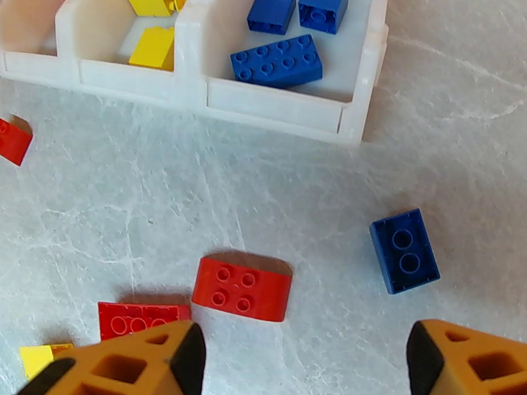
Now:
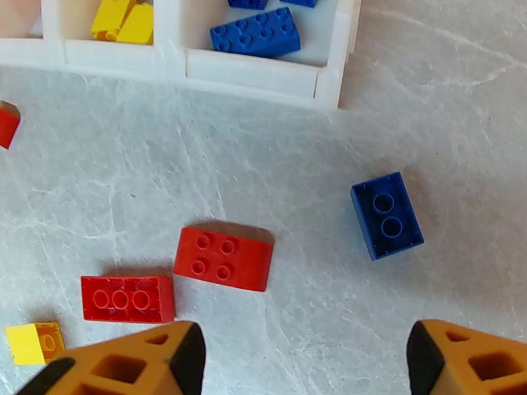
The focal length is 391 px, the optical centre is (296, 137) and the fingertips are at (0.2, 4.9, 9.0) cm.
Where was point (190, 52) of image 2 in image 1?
[212, 81]
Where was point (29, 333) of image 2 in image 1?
[44, 354]
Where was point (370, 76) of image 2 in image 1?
[391, 108]
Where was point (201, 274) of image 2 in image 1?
[221, 305]
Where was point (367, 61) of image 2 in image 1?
[388, 92]
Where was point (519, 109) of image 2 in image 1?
out of view
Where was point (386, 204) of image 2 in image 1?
[405, 240]
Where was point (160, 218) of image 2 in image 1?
[178, 246]
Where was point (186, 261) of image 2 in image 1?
[206, 292]
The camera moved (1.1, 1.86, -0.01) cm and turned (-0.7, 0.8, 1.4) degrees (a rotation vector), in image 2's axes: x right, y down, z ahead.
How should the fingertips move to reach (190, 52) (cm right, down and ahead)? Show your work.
Same point in image 1: (212, 81)
Lens distortion: too large to triangulate
Depth ≈ 25.0 cm
Right of the camera ≈ -7.1 cm
Down from the camera ≈ -5.7 cm
Offset = (right, down, depth) - fingertips = (-7.1, -5.7, 25.0) - (0.2, 4.9, 9.0) = (-7.3, -10.6, 16.0) cm
Between the fingers? no
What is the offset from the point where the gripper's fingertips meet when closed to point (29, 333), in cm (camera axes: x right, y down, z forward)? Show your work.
Same point in image 1: (44, 354)
Lens distortion: too large to triangulate
Depth ≈ 19.7 cm
Right of the camera ≈ -19.4 cm
Down from the camera ≈ 14.2 cm
Offset = (right, down, depth) - fingertips = (-19.4, 14.2, 19.7) - (0.2, 4.9, 9.0) = (-19.6, 9.3, 10.7) cm
Between the fingers? no
